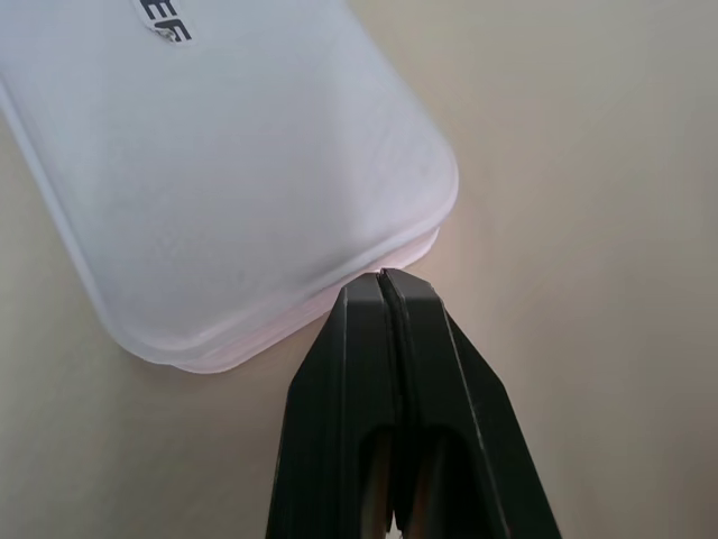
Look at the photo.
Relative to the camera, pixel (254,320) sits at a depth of 9cm.
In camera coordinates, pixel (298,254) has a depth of 9cm.
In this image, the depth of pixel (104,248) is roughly 9cm.
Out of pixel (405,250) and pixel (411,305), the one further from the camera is pixel (405,250).
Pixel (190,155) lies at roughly 10cm from the camera.
